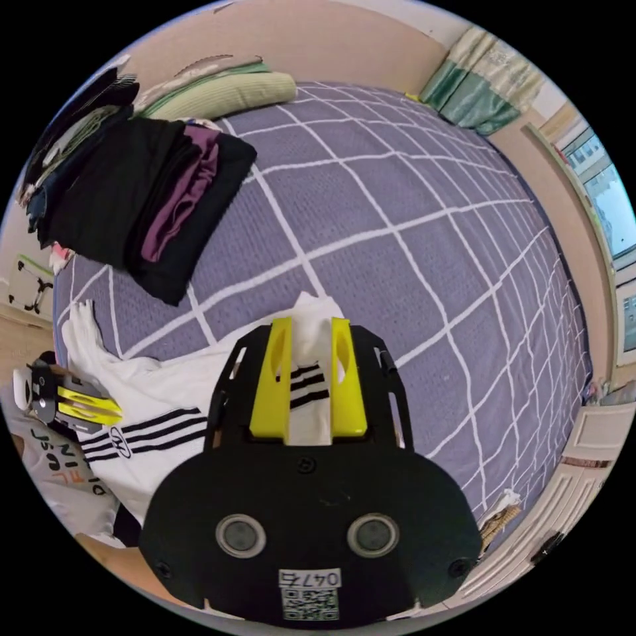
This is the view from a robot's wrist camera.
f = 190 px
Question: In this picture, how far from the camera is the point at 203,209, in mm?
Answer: About 217 mm.

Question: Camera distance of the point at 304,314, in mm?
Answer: About 245 mm.

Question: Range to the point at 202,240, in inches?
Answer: About 8.9 in.

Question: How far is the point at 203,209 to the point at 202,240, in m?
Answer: About 0.050 m.

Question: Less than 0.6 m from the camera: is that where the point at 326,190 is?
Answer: Yes.

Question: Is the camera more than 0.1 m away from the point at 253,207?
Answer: Yes.

